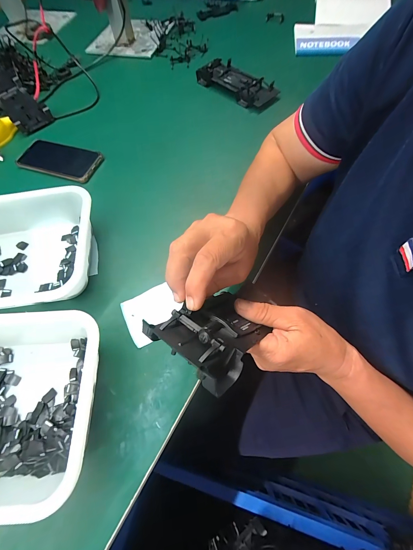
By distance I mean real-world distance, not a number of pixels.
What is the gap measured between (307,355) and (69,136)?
0.634 metres

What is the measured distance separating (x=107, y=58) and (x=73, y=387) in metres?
0.814

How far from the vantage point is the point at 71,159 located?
0.489 meters

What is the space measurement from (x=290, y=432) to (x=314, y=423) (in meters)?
0.043

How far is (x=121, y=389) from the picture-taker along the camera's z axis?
0.991 ft

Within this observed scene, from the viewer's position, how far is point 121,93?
614mm

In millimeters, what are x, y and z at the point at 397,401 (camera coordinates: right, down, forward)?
(180, 120, 231)

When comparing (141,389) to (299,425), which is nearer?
(141,389)

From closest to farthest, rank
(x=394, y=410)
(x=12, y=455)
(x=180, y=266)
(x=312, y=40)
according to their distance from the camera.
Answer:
(x=180, y=266) → (x=394, y=410) → (x=12, y=455) → (x=312, y=40)

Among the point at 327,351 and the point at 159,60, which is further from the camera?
the point at 159,60

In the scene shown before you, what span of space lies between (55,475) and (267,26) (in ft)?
3.448

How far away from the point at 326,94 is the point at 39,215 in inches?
17.25

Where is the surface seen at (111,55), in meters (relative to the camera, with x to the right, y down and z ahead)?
(-0.258, -0.593, 0.662)

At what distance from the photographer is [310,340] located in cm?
21.7

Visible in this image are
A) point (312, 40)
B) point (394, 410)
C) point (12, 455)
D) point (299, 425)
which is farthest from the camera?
point (312, 40)

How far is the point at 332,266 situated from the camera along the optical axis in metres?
0.296

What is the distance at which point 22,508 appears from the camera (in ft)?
0.691

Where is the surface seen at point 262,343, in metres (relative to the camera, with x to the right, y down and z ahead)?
(0.050, 0.061, 0.217)

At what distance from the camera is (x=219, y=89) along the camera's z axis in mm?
546

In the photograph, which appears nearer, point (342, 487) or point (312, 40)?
point (312, 40)

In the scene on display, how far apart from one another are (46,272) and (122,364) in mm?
195

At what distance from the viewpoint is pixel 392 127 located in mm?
208

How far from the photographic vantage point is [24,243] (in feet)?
1.335
